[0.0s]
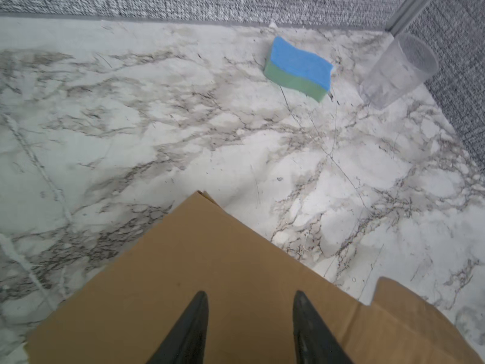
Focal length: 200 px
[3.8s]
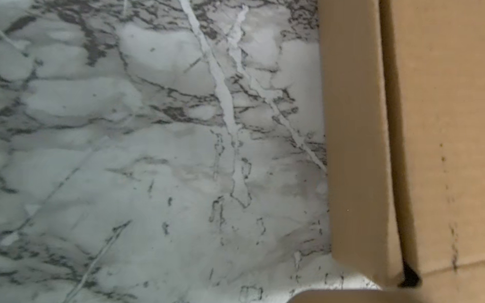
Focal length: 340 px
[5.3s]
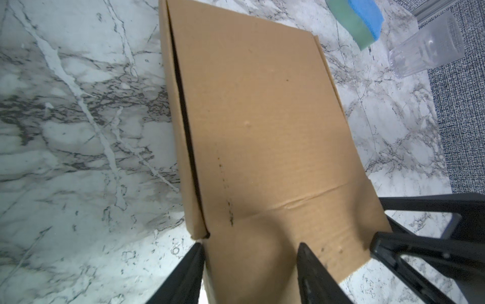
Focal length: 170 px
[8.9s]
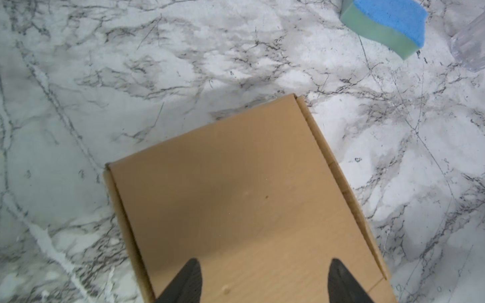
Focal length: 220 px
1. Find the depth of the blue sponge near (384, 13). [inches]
10.2
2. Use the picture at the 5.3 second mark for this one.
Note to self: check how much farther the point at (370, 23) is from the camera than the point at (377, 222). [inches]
6.1
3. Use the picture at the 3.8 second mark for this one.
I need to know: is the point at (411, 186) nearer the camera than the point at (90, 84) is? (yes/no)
Yes
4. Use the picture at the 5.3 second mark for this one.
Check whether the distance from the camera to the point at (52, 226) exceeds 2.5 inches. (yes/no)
Yes
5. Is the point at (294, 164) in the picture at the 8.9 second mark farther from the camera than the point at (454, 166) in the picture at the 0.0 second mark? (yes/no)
No
